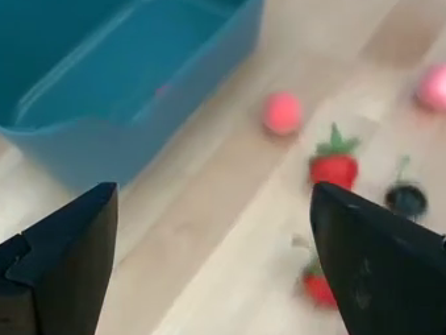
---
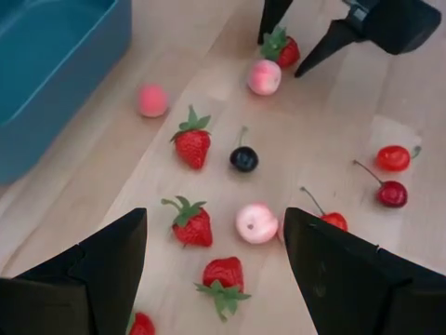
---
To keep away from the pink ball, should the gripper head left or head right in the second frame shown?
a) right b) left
a

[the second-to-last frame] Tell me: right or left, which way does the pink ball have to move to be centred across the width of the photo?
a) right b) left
b

